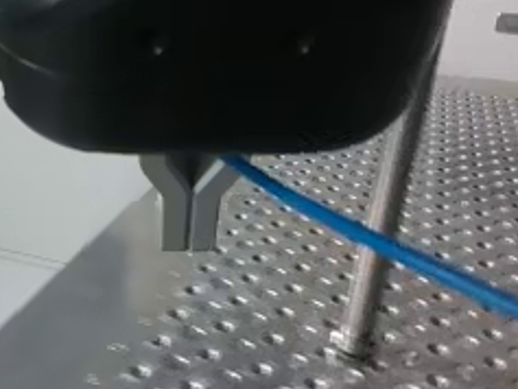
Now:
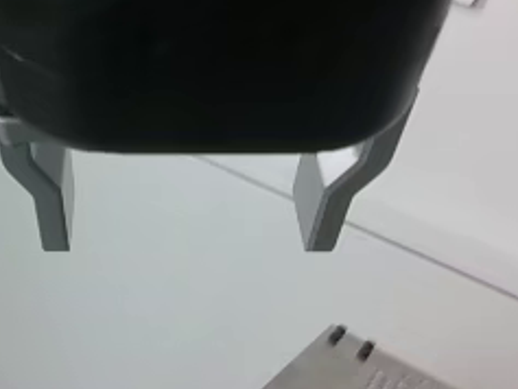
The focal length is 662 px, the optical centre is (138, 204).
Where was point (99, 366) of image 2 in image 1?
[96, 205]
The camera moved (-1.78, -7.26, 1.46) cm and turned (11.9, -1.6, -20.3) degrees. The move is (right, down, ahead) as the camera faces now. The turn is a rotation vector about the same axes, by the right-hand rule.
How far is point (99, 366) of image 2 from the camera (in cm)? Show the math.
Same point in image 1: (96, 205)
Lens distortion: small
With the camera's turn undone = (96, 205) rotated by (-11.9, 1.6, 20.3) degrees = (91, 330)
Shift in y = 330 - 366 = -36 px
Pixels from centre = 330 - 204 = 126 px
Depth = (focal length * move down - pixels from centre * move ahead) / shift = (662 * (-7.26) - 126 * 1.46) / (-36) = (-4806.12 - 183.96) / (-36) = -4990.08 / (-36) = 138.6 cm
